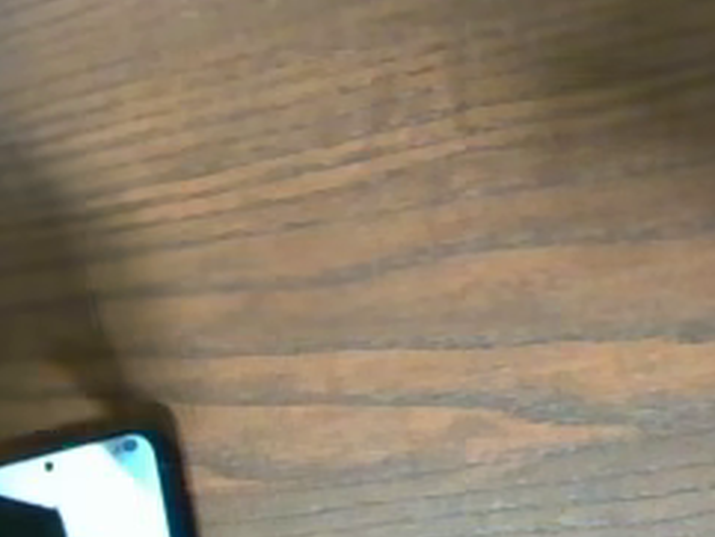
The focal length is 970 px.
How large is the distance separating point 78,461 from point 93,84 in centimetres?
11.6

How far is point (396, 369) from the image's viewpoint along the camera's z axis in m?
0.257

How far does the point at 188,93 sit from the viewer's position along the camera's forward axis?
29.1 cm

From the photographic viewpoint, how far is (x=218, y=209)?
0.282m

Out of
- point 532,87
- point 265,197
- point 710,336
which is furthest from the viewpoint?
point 265,197

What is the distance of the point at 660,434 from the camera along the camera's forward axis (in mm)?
233

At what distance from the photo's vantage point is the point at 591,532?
0.235 metres

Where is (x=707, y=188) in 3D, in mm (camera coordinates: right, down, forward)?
(87, -20, 238)

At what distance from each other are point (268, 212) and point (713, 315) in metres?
0.123

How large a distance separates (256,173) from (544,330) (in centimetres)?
9.4

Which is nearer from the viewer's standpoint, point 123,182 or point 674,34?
point 674,34

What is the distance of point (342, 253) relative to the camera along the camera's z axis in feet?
0.876

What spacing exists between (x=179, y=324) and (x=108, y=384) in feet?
0.095

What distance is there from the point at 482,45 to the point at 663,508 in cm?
12.9

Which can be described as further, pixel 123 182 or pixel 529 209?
pixel 123 182

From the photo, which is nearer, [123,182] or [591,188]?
[591,188]

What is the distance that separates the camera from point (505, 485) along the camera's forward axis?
0.243 metres

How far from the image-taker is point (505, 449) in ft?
0.803

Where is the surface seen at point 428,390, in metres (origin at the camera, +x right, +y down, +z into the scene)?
(0.019, 0.032, 0.253)

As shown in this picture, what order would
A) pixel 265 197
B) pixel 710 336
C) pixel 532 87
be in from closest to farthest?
pixel 710 336, pixel 532 87, pixel 265 197

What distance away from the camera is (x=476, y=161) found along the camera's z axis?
258 millimetres

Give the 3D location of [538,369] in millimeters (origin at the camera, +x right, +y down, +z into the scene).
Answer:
(46, 26, 245)

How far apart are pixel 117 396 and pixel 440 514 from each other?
4.04 inches
